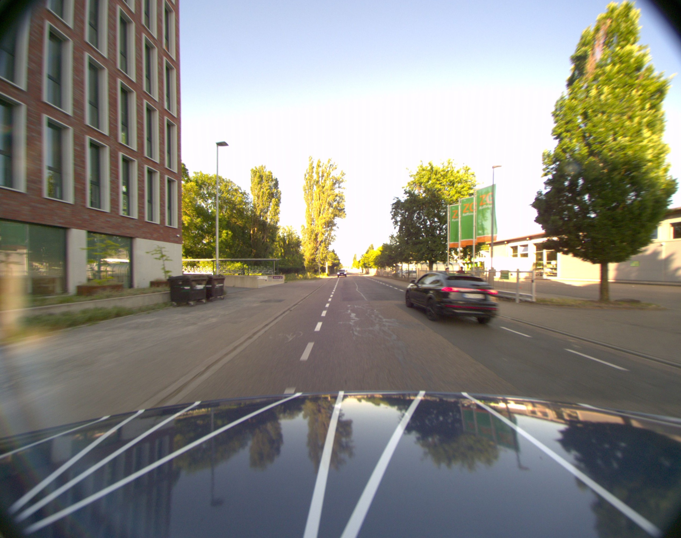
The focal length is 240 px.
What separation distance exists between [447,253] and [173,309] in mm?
22944

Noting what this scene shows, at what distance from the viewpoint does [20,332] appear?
5584 millimetres

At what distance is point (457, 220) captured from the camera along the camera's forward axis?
19.6 m

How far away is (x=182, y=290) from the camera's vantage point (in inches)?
384

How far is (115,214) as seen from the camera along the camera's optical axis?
35.9 ft

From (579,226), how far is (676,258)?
68.8 ft

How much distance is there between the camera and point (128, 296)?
9.10m

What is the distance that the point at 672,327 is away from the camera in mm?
6912

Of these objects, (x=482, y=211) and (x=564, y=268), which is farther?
(x=564, y=268)

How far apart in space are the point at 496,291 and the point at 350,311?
545 centimetres

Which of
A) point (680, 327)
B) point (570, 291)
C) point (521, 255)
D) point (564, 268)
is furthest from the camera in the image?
point (521, 255)

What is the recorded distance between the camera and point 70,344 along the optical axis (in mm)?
5429

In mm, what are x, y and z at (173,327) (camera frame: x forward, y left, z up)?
(6908, 4881, -1614)

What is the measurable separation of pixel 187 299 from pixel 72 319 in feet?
10.8

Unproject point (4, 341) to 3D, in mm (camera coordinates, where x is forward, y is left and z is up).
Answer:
(5458, 7711, -1586)

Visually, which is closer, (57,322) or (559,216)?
(57,322)

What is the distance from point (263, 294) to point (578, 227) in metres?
17.7

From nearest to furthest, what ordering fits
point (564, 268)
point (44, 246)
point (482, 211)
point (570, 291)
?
point (482, 211) < point (570, 291) < point (44, 246) < point (564, 268)

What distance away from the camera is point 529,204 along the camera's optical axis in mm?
13166

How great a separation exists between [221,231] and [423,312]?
49.3 meters

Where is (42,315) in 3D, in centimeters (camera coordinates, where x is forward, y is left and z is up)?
(614, 769, -113)

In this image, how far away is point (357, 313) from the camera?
8954 mm

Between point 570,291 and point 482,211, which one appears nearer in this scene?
point 482,211
